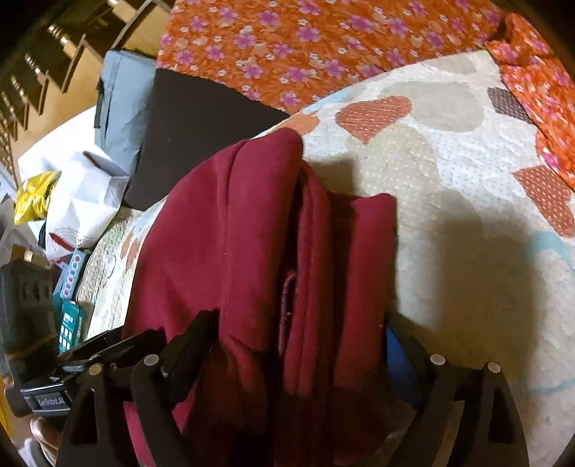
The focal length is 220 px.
Depth difference? point (220, 88) vs. point (382, 95). Give it in m.
Answer:
0.102
Determine the distance from point (220, 88) to point (232, 140). Give it in m.
Answer:
0.115
Depth estimate for point (187, 267), please. Give it in m.
Answer:
0.129
